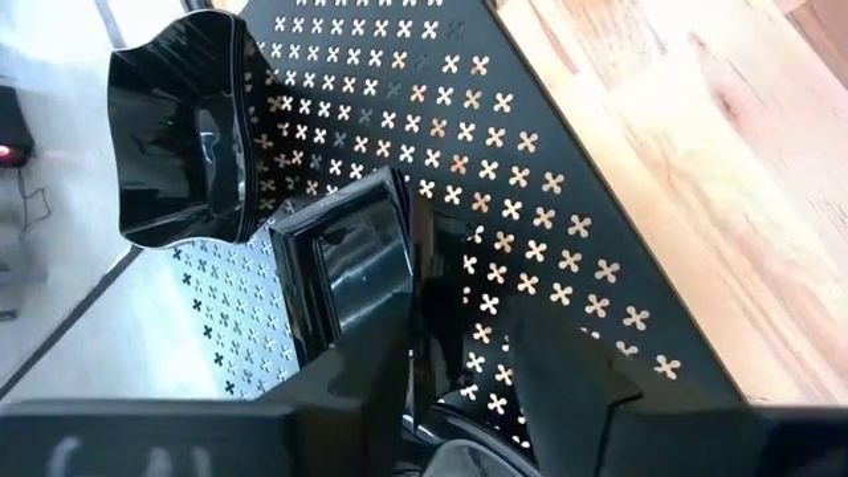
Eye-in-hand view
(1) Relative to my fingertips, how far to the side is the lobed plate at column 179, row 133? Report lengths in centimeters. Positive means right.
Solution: -13.1
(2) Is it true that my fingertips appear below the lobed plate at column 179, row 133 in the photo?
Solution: yes
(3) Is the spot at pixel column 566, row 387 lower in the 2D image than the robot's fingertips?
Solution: yes
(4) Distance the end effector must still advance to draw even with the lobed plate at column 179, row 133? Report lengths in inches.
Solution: 4.5
